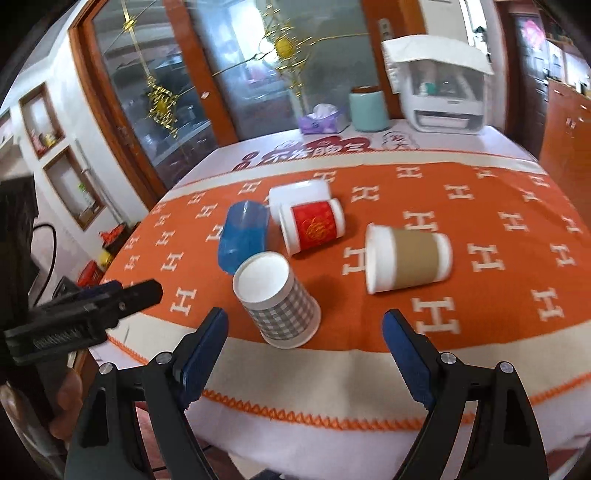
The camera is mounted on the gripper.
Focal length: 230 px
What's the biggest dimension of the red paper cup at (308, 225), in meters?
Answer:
around 0.08 meters
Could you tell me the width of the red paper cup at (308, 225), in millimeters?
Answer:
56 millimeters wide.
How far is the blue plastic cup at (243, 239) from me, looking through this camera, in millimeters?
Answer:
Depth: 296 millimeters.
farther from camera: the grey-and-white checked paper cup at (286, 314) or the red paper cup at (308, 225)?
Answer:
It would be the red paper cup.
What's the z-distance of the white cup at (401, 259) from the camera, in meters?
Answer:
The camera is 0.20 meters from the white cup at (401, 259).
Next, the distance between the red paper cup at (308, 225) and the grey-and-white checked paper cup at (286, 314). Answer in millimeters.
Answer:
I get 124 millimeters.
